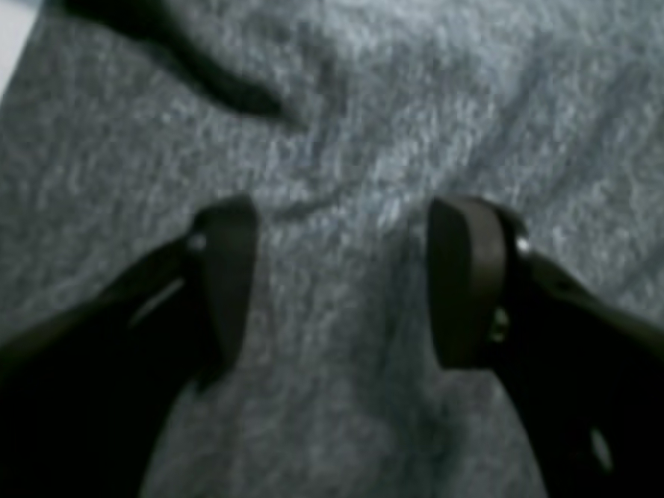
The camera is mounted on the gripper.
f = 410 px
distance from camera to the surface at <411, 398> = 12.1 cm.
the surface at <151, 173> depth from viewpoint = 11.5 cm.
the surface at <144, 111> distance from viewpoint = 11.7 cm.
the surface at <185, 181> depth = 11.7 cm.
